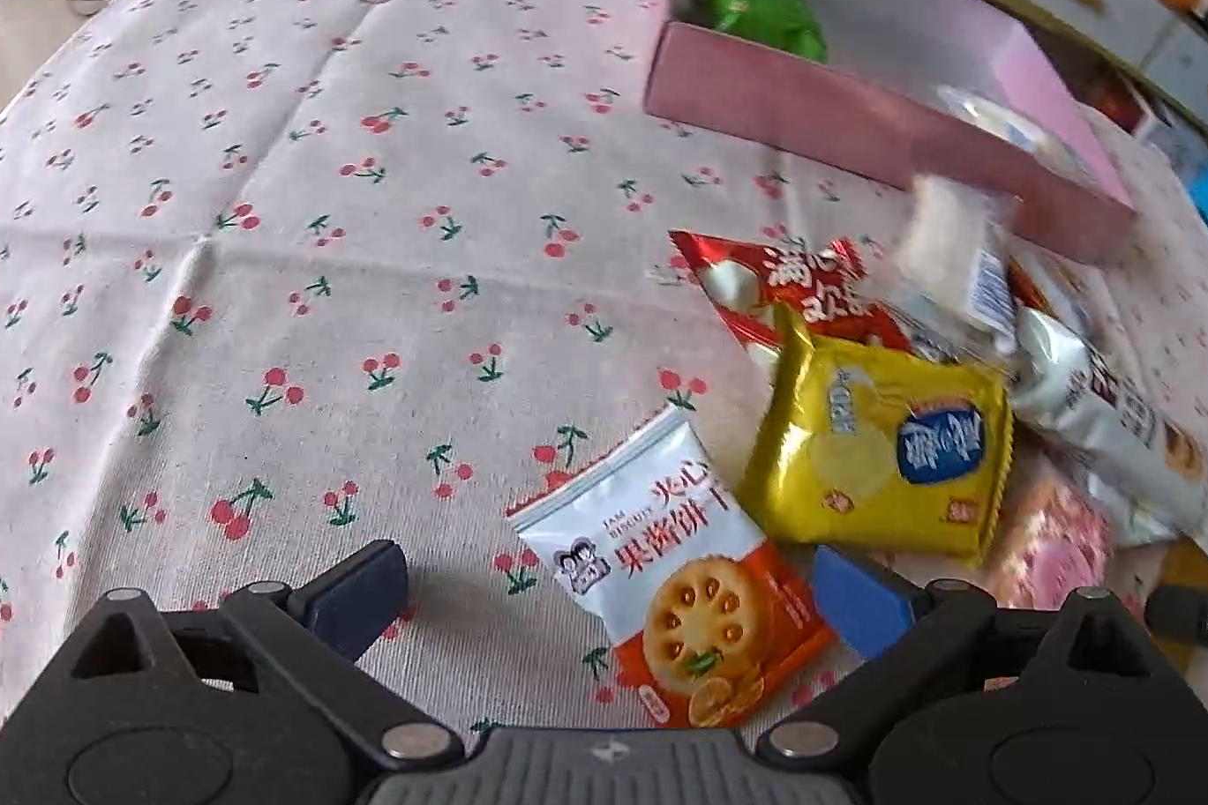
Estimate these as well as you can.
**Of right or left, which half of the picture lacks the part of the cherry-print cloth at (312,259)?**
right

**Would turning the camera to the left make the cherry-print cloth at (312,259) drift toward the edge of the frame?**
no

